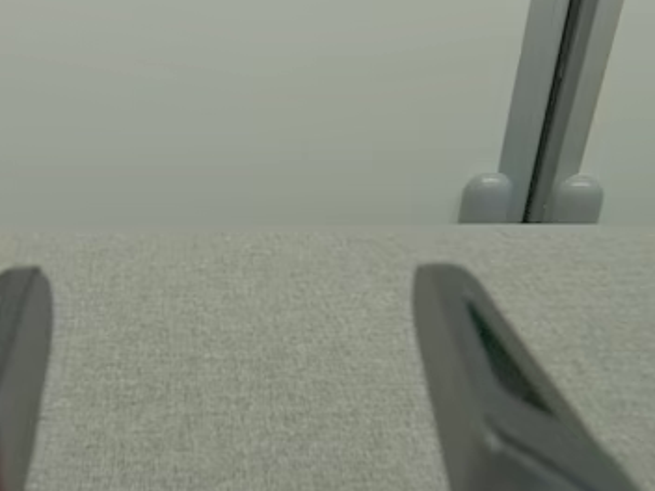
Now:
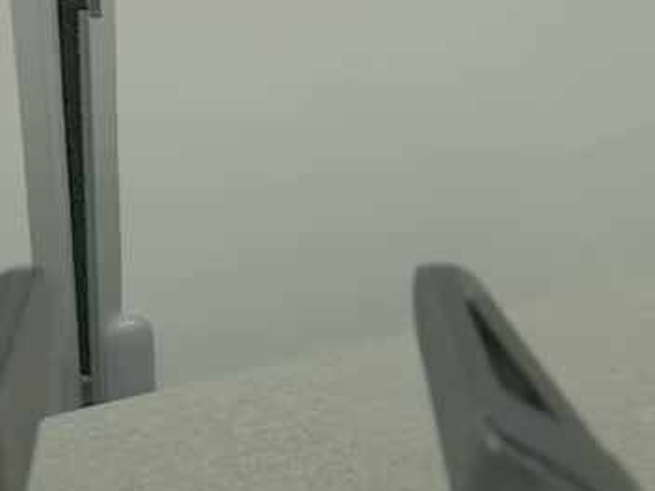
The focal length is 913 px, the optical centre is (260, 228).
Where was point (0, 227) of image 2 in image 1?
[490, 66]
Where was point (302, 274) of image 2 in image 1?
out of view
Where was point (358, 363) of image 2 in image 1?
out of view
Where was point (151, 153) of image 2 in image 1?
[650, 19]
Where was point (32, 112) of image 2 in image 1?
out of view
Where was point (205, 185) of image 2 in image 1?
out of view
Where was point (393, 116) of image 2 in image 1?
out of view
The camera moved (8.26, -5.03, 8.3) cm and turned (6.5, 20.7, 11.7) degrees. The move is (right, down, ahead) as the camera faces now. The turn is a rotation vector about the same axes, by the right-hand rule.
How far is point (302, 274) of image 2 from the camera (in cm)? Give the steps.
Same point in image 1: out of view, so can't triangulate
Depth by eye ≈ 76.9 cm
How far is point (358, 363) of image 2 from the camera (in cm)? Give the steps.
Same point in image 1: out of view, so can't triangulate
Depth by eye ≈ 41.0 cm
